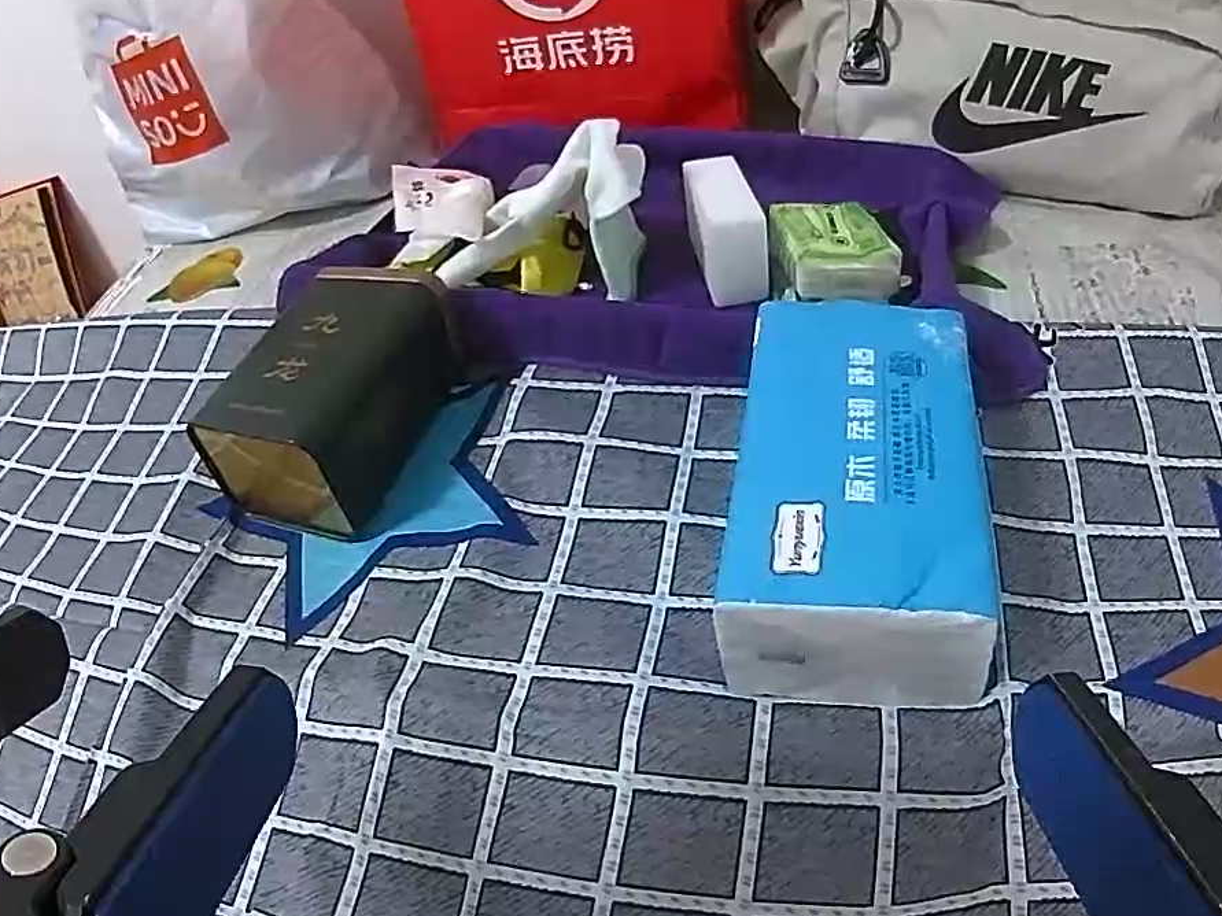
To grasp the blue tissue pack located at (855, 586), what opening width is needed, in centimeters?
Around 8.5 cm.

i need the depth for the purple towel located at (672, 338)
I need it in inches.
Around 15.4 in.

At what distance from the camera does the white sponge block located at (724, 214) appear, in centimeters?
Around 41.4 cm.

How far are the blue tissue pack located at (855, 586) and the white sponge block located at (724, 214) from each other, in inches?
Around 9.1 in.

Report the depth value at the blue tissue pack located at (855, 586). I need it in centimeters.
Around 24.5 cm.

